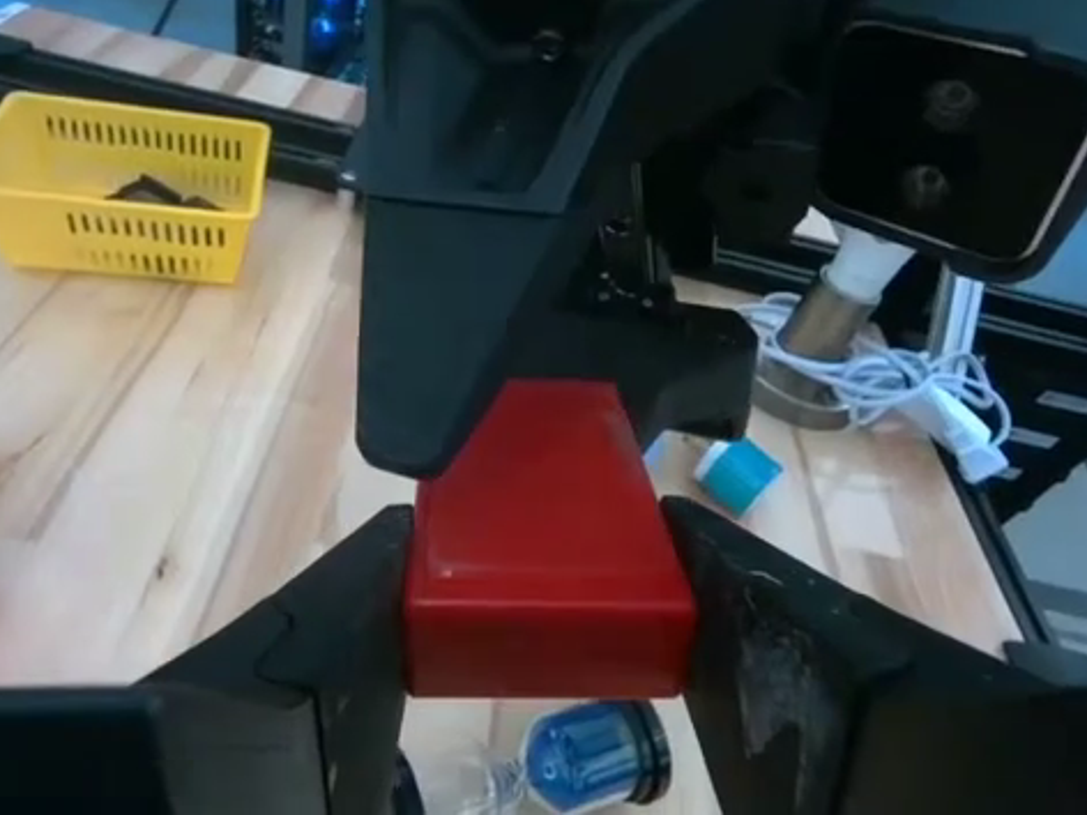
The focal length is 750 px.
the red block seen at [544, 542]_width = 3.3 cm
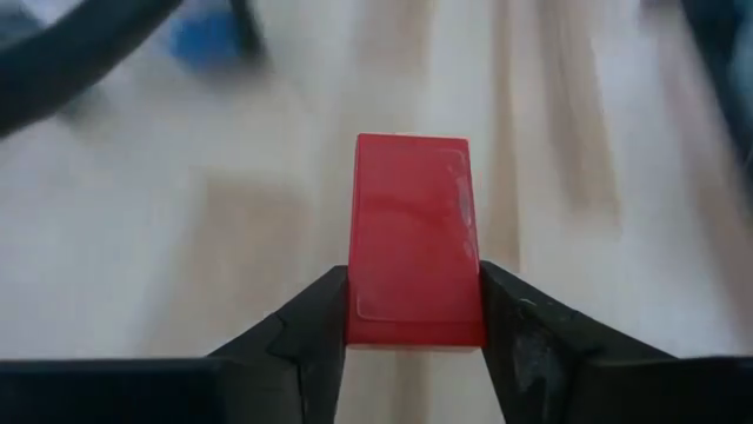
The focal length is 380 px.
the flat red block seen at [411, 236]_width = 3.3 cm
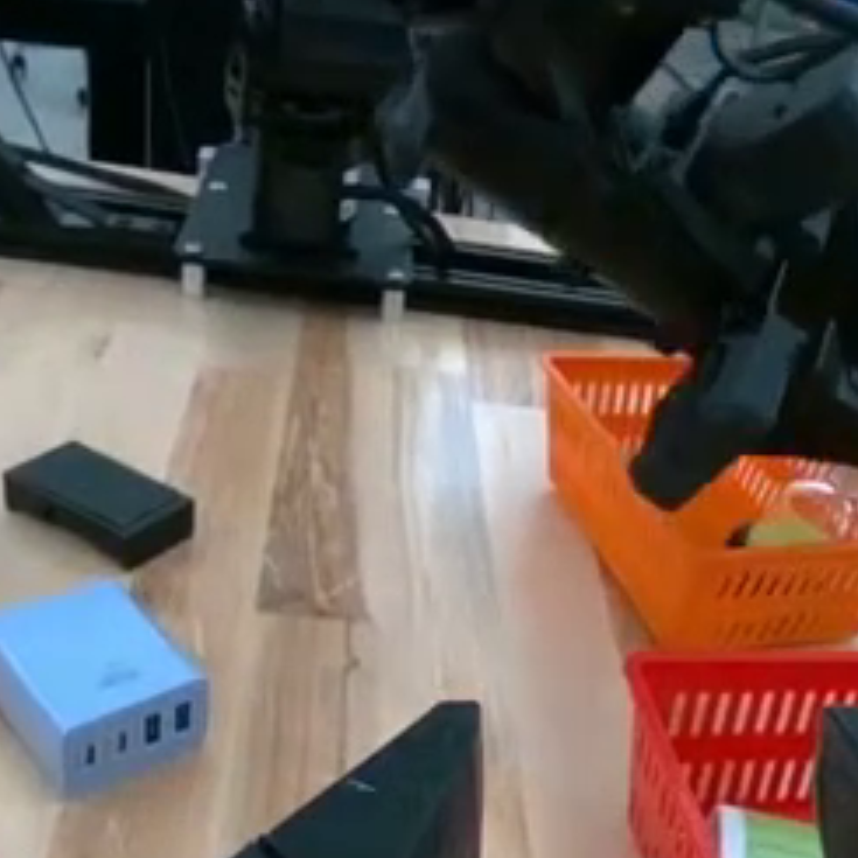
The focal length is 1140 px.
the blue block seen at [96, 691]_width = 5.3 cm
